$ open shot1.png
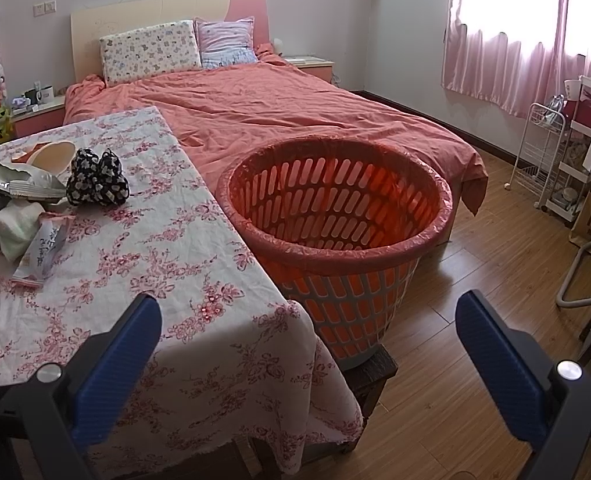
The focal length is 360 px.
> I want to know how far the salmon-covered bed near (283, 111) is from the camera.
roughly 57.5 in
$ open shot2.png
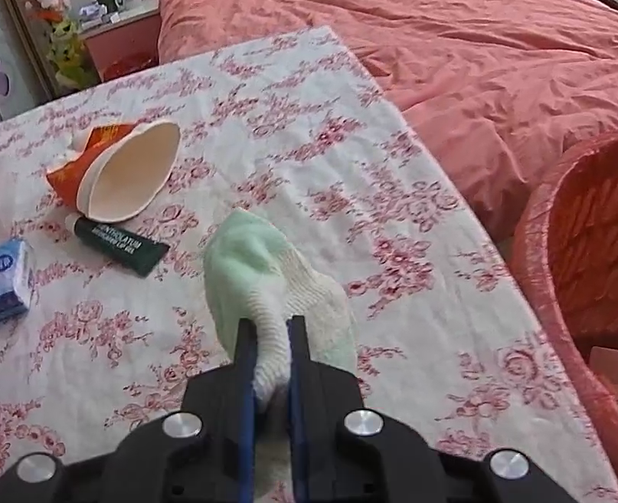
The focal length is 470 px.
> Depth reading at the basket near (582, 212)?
roughly 12.1 in
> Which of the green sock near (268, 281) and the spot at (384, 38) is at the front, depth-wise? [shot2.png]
the green sock near (268, 281)
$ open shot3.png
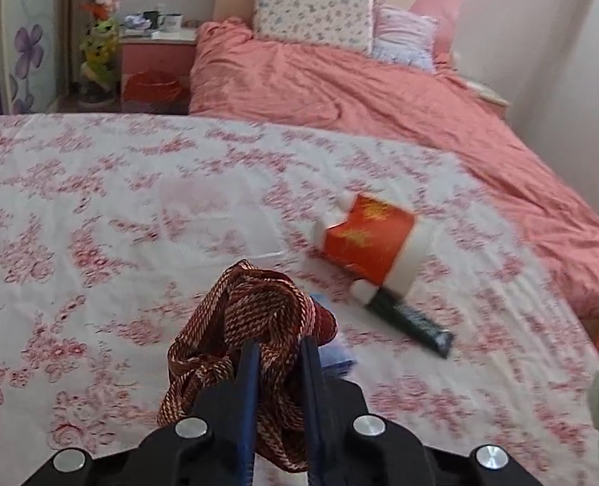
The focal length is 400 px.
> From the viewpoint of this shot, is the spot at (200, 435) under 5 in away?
yes
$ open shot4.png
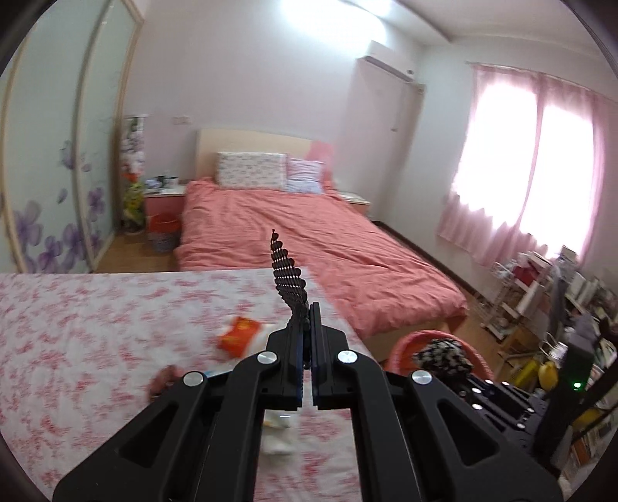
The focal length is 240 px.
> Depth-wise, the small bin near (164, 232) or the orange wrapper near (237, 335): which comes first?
the orange wrapper
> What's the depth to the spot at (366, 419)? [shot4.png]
roughly 1.9 in
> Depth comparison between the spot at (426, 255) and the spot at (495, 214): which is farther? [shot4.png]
the spot at (426, 255)
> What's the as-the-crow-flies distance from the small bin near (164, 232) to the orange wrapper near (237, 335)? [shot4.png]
roughly 74.0 in
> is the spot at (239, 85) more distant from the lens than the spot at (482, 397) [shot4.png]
yes
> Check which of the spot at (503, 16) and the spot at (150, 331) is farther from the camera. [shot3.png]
the spot at (503, 16)
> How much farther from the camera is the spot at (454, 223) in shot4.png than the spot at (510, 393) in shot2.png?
86.1 in
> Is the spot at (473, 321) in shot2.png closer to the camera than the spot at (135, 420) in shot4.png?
no
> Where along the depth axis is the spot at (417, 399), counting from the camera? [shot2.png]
roughly 7.1 in
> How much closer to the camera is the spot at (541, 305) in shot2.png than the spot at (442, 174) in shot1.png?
37.0 in
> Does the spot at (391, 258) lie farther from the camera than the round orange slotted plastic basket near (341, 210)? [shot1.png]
no
